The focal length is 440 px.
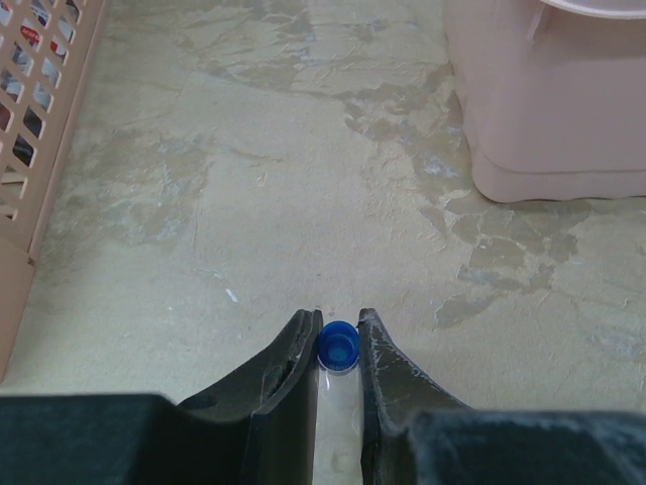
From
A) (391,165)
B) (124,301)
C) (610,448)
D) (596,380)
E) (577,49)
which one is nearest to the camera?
(610,448)

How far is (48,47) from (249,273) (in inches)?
7.52

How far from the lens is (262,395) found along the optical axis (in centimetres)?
7.7

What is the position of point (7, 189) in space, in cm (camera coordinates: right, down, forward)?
(-16.2, -2.7, 23.8)

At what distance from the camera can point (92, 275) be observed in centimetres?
24.2

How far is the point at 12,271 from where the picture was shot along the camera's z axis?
0.231 m

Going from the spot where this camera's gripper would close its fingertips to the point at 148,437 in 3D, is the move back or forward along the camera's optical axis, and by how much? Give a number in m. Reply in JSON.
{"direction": "back", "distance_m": 0.115}

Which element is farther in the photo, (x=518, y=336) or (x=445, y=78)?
(x=445, y=78)

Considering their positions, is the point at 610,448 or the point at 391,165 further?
the point at 391,165

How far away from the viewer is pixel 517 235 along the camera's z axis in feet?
0.753

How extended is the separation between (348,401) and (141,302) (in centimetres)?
11.8

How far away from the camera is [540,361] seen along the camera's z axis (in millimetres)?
198

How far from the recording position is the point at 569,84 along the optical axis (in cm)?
14.4

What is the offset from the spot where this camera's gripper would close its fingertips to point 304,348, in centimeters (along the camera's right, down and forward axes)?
(-1.0, -0.1, -4.4)

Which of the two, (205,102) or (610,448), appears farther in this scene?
(205,102)

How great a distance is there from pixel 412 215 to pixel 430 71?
11.8 cm

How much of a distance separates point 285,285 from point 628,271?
0.596 feet

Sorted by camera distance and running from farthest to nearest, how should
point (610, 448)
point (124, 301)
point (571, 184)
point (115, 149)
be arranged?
point (115, 149)
point (124, 301)
point (571, 184)
point (610, 448)

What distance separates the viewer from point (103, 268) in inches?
9.60

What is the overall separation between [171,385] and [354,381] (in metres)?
0.087

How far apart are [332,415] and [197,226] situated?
127 mm

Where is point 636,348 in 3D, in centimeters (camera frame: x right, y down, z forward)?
(15.3, 5.1, 19.6)

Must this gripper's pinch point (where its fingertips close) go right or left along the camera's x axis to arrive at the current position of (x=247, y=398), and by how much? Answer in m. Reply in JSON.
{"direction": "left", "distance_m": 0.019}

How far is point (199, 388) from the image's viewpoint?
0.685ft

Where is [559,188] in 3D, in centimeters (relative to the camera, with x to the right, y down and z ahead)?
(12.3, -2.8, 21.5)

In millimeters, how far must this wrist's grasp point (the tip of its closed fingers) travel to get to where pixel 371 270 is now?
84

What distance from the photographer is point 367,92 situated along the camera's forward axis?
0.289 meters
